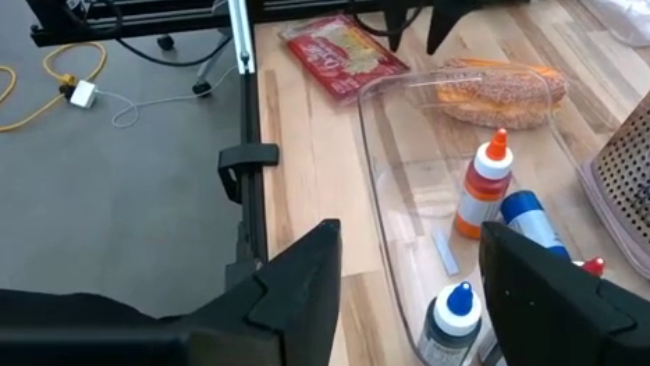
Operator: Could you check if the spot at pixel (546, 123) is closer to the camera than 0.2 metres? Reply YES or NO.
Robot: NO.
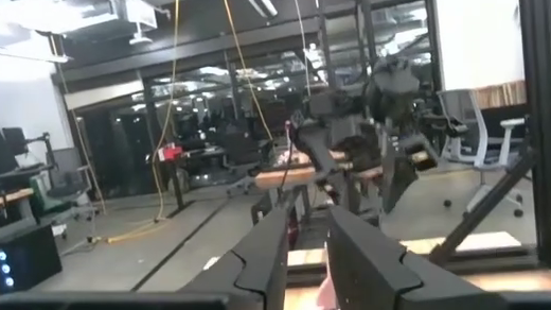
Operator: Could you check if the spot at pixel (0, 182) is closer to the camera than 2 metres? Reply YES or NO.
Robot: NO.
